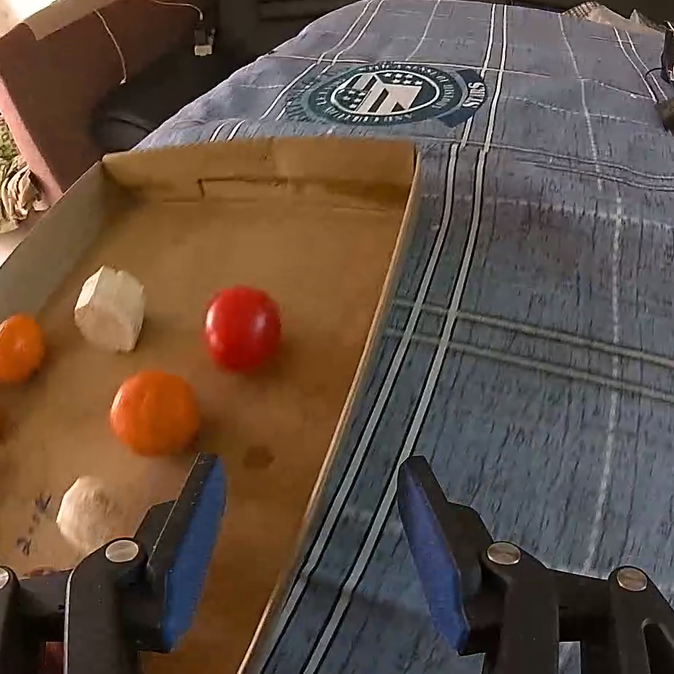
Query: width of the red tomato at pixel [244, 330]? I need it in meters. Leave out the unit.
Result: 0.028
Query: Please tell me the depth of the red tomato at pixel [244, 330] as seen from the camera. I need it in meters. Leave out the unit.
Result: 0.156
Query: What's the depth to the shallow cardboard tray? I need it in meters. Leave out the unit.
Result: 0.219
